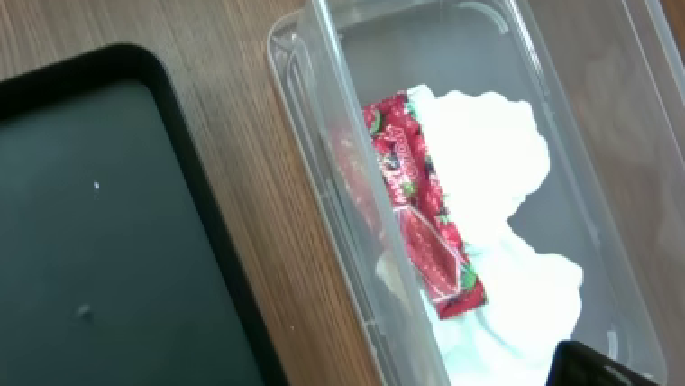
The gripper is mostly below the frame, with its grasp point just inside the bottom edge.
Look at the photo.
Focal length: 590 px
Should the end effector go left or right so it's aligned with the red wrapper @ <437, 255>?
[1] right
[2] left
1

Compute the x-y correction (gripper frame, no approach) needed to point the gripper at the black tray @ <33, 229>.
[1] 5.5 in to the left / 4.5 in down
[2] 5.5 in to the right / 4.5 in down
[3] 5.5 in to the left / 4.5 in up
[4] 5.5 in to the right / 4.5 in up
1

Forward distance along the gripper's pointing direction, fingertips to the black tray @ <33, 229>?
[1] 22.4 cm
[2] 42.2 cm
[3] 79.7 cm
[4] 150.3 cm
1

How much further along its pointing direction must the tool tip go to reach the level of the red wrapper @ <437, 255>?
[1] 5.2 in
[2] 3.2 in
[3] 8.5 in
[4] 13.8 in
3

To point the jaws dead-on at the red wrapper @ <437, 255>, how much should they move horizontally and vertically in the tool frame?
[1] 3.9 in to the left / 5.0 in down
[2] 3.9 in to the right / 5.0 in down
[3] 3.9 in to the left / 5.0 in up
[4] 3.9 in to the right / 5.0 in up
2

